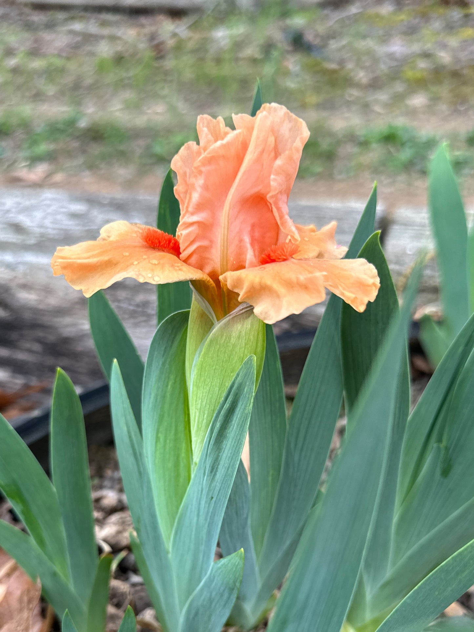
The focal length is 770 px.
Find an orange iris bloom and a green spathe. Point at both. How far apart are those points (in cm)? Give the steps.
Orange iris bloom: at (231, 227), depth: about 21.5 cm
Green spathe: at (220, 365), depth: about 22.1 cm
Difference across the image: about 3.9 cm
Depth difference = 22.1 - 21.5 = 0.6 cm
Total distance = sqrt(difference across the image^2 + depth difference^2) = sqrt(3.9^2 + 0.6^2) = 3.9 cm
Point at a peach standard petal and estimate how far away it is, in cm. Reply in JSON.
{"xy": [237, 188], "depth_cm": 21.1}
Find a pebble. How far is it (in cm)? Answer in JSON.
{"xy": [115, 530], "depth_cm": 34.1}
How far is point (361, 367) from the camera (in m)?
0.250
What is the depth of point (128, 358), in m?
0.283
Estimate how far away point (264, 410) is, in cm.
26.1
